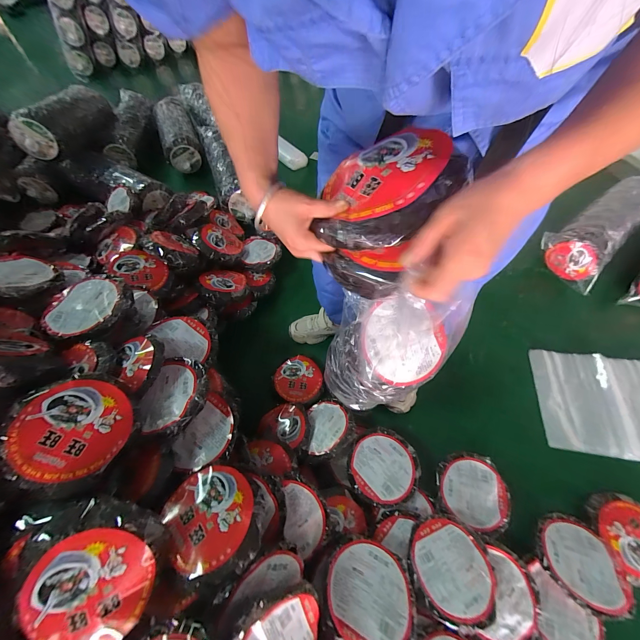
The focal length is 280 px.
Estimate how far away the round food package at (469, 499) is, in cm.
71.2
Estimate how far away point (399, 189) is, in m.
0.29
